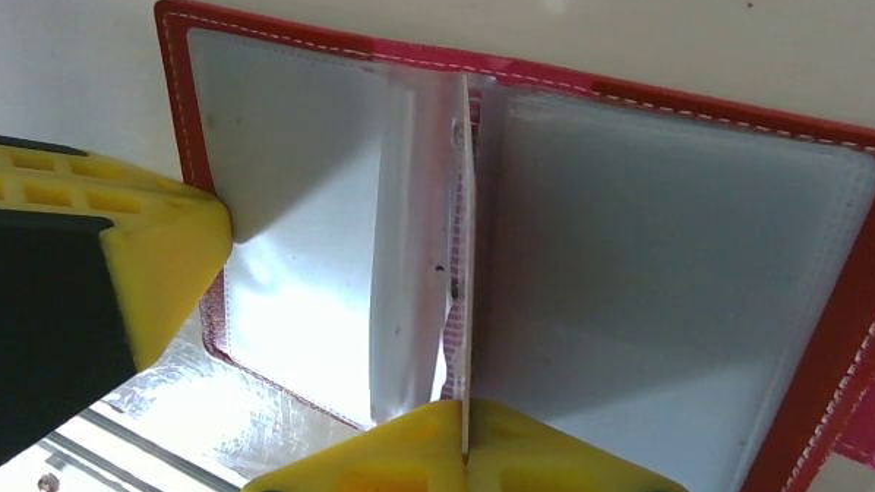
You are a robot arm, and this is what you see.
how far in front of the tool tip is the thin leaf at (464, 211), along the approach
0.035 m from the fingertips.
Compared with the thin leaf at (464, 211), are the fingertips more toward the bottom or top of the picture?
The fingertips are closer to the bottom edge than the thin leaf at (464, 211).
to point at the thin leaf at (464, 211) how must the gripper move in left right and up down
Adjust 0.000 m to the left and 0.023 m up.
